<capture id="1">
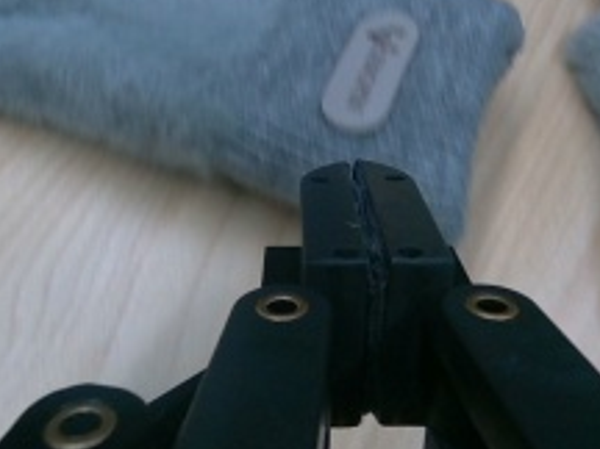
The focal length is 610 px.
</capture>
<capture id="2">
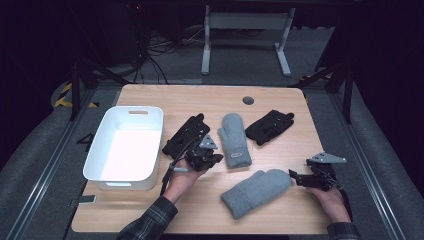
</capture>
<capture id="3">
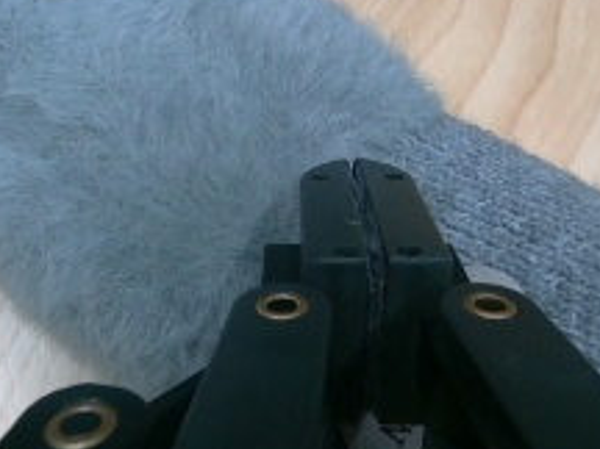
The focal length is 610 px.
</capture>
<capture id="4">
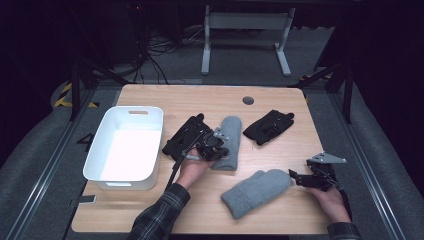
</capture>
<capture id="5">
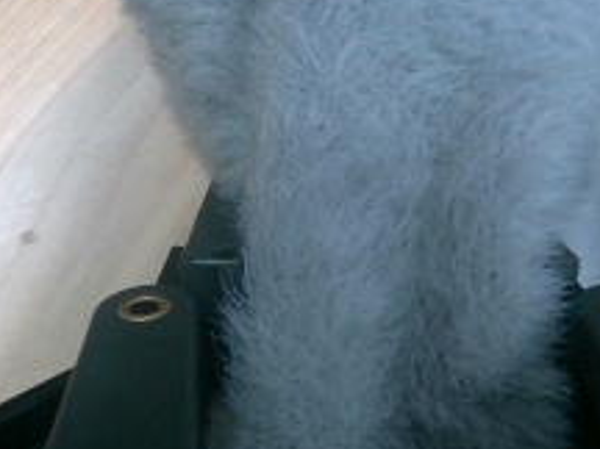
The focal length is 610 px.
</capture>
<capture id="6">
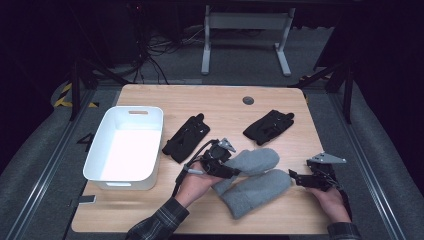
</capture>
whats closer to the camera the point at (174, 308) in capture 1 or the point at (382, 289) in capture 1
the point at (382, 289) in capture 1

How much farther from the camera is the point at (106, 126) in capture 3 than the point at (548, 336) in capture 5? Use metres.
0.054 metres

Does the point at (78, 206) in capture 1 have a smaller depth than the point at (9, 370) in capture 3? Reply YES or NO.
NO

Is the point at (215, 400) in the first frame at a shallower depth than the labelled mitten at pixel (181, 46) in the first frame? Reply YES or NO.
YES

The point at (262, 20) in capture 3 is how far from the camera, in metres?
0.144 metres

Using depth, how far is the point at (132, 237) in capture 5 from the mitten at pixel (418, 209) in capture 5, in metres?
0.112 metres

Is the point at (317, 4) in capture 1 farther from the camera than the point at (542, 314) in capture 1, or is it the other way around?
the point at (317, 4) in capture 1

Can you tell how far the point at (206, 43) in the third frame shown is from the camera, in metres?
0.141 metres

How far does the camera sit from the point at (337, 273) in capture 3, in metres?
0.083 metres

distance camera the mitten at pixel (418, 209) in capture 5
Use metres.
0.079 metres

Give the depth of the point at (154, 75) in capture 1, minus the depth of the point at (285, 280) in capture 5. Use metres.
0.076 metres

